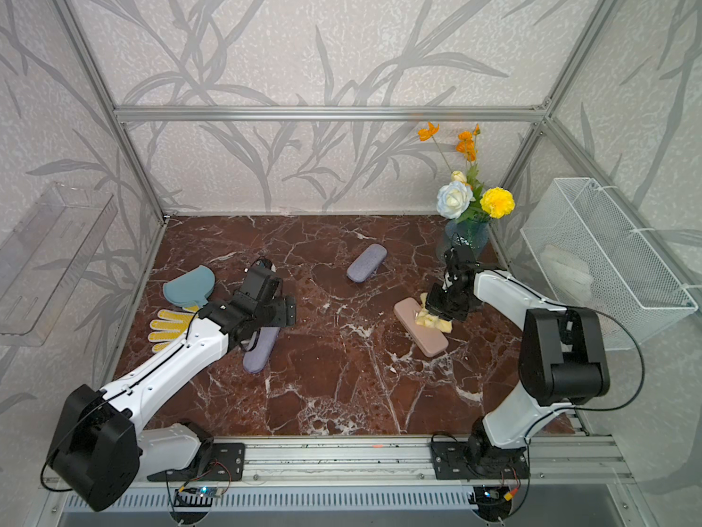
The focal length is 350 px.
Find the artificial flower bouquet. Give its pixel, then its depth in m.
(489, 204), 0.841 m
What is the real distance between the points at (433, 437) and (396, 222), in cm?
67.3
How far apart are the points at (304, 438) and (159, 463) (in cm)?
35.0
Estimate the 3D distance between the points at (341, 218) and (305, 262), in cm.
23.1
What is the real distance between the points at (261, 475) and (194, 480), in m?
0.138
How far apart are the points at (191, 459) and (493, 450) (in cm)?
55.4
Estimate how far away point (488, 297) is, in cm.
64.5
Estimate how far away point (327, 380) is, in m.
0.872
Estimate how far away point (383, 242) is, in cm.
116.2
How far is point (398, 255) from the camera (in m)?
1.132
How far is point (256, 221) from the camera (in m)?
1.221
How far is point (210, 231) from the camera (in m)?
1.193
